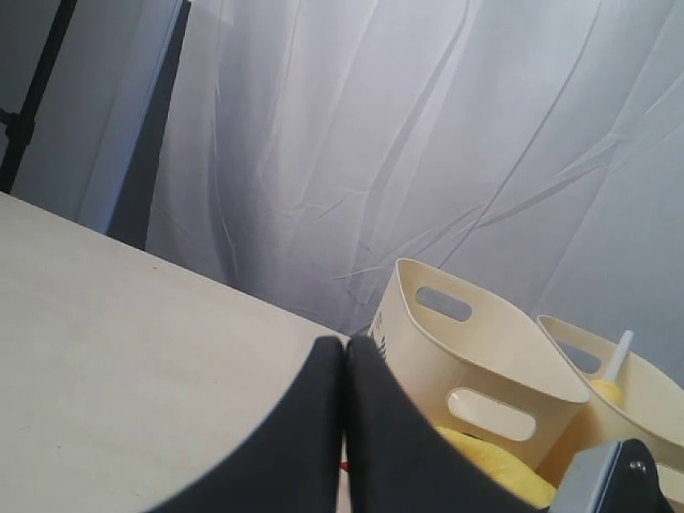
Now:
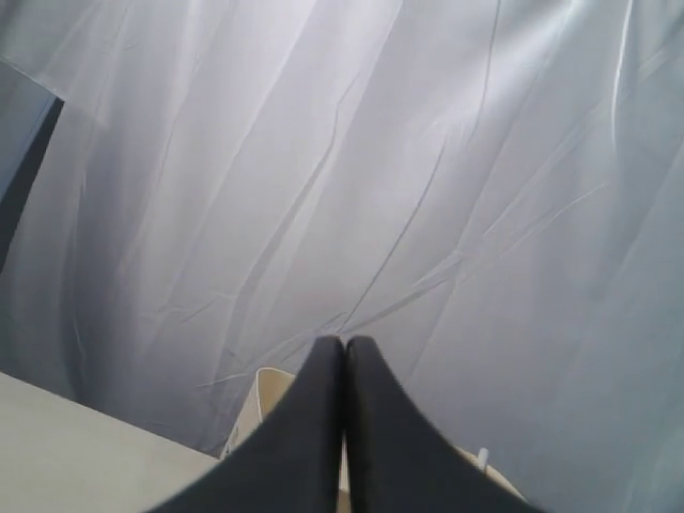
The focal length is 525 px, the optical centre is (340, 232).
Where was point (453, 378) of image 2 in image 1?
[602, 272]
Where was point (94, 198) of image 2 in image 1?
[228, 100]
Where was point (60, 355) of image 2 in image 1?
[213, 249]
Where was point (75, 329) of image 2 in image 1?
[223, 226]
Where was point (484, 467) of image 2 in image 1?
[638, 362]
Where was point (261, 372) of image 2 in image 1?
[400, 264]
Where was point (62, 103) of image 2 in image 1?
[189, 4]
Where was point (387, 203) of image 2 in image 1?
[530, 83]
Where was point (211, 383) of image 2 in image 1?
[348, 275]
